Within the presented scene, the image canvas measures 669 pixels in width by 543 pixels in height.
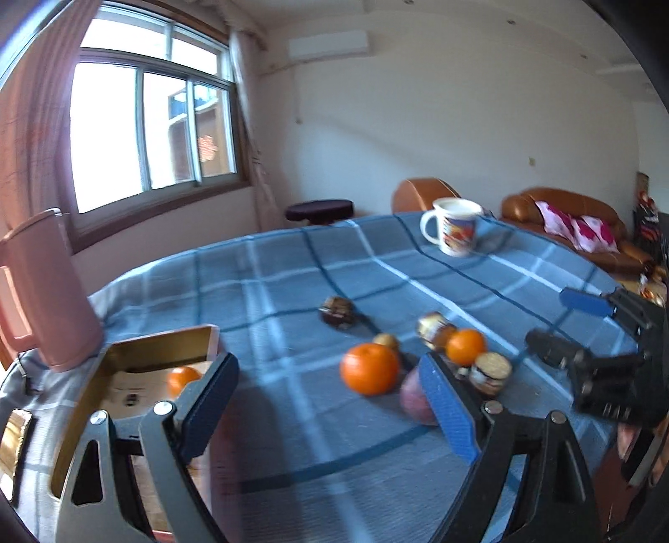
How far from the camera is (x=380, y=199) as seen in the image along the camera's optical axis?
2423mm

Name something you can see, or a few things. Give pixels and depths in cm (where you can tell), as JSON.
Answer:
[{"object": "orange", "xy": [182, 376], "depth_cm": 18.5}, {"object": "dark fruit", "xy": [337, 311], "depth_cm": 28.6}, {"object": "phone", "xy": [15, 435]}, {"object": "pink kettle", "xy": [38, 293]}, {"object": "gold tray", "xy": [159, 343], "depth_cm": 22.4}, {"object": "purplish fruit", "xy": [414, 401], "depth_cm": 15.7}]

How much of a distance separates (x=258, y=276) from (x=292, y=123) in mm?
2422

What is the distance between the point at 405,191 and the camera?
1581 mm

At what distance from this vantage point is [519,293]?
1.014 ft

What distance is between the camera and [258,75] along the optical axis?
1.904 meters

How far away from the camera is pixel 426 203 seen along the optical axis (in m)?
1.280

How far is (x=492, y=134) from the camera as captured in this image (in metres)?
1.850

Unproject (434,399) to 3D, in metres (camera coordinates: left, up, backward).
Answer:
(-0.045, -0.048, -0.093)

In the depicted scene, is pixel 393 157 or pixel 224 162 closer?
pixel 224 162

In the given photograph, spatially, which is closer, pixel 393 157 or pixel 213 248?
pixel 213 248

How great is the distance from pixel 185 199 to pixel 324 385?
1617 millimetres

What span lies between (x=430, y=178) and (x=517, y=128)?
1680mm

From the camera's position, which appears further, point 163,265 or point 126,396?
point 163,265

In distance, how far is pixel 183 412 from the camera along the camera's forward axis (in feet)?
0.225

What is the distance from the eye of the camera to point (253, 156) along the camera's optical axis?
2135 mm

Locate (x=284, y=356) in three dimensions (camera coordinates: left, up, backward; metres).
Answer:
(0.043, -0.072, -0.251)

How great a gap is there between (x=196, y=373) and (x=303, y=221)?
221.7 centimetres
